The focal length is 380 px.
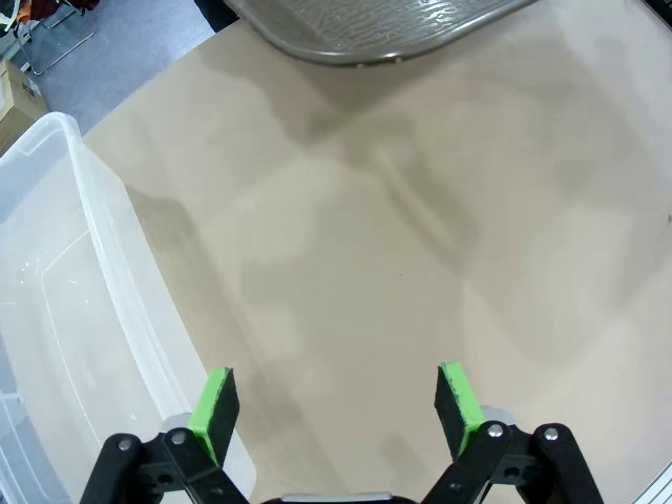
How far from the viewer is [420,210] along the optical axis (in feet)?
0.865

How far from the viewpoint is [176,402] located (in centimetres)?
16.6

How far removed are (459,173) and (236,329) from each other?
7.76 inches

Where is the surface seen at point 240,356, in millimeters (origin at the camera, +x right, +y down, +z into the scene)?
(-67, 70, 259)

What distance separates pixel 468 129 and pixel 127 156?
29.4cm

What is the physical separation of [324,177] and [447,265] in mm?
108

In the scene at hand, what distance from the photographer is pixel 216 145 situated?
0.292 m

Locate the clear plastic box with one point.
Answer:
[63,316]

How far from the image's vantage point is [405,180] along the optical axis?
269mm

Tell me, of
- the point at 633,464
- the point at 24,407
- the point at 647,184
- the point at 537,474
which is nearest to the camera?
the point at 537,474

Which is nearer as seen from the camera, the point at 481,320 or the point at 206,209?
the point at 481,320

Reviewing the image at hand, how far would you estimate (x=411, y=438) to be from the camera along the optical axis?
0.236 metres

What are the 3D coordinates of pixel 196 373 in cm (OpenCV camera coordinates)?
(-9.5, 7.9, 24.0)

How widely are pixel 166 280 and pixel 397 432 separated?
0.669 ft

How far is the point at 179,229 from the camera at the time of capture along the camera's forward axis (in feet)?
0.925

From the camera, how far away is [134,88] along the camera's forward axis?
1343mm

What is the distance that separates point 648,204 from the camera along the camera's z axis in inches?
9.58

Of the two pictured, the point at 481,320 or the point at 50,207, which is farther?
the point at 50,207
